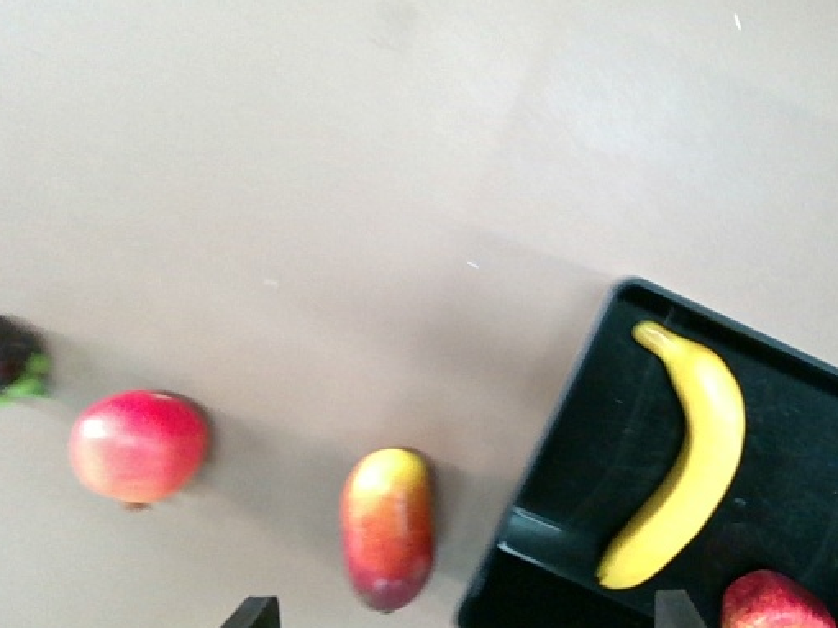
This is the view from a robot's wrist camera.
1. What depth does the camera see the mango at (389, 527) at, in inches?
16.9 inches
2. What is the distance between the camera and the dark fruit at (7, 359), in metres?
0.451 metres
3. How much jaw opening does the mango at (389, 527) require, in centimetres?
6.7 centimetres
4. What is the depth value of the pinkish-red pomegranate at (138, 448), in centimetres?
43.6 centimetres
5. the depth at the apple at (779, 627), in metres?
0.430 metres
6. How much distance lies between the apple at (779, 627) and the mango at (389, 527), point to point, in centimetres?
27.4 centimetres
